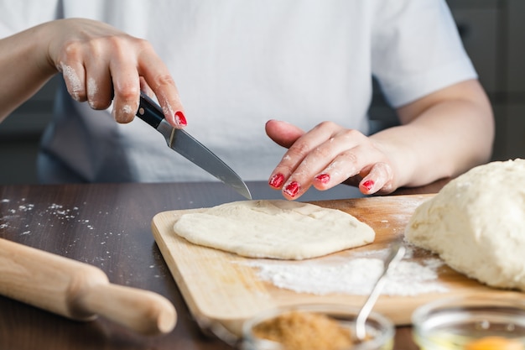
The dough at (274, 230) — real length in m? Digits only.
0.195
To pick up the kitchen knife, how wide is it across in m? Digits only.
0.022
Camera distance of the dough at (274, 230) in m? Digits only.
1.045
